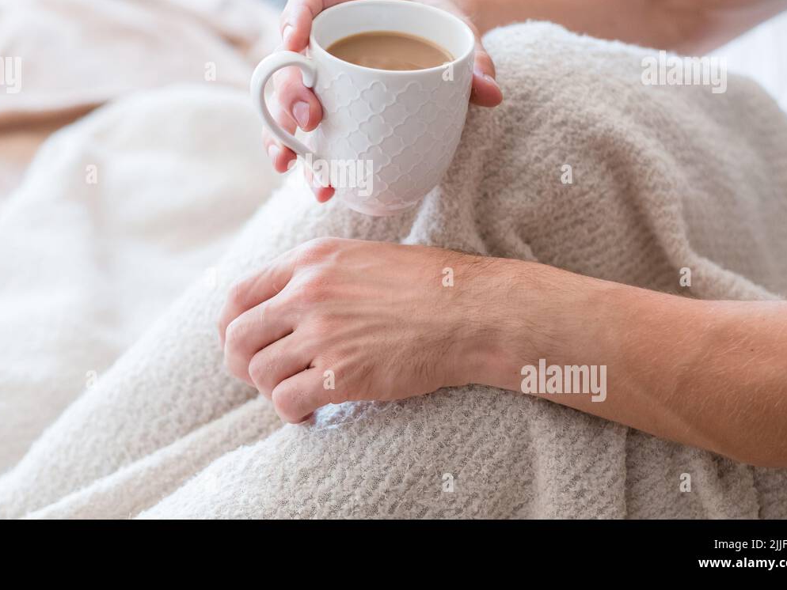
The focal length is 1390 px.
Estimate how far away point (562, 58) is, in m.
0.822
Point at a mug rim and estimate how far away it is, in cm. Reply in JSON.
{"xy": [397, 2], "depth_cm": 75.4}
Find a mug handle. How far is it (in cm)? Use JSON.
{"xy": [260, 94], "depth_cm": 71.4}
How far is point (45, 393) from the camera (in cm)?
91.6
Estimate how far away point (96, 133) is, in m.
1.126
